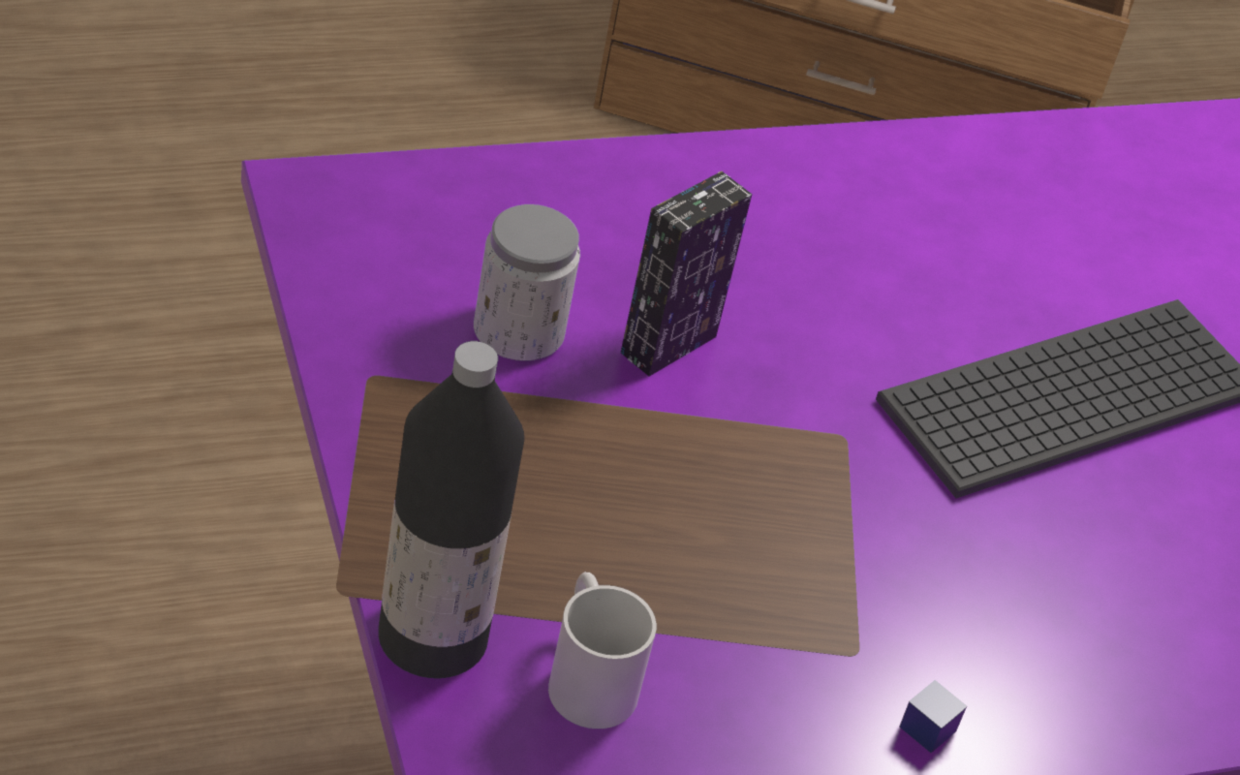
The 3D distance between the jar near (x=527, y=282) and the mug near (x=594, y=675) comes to 0.40 meters.
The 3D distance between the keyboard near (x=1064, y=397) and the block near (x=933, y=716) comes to 0.43 meters.
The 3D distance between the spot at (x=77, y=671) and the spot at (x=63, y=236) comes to 0.81 meters.
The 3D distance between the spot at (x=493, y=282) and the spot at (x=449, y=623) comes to 0.37 meters.
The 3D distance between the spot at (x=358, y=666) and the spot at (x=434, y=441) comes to 1.38 meters.
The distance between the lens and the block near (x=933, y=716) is 1.86 meters.
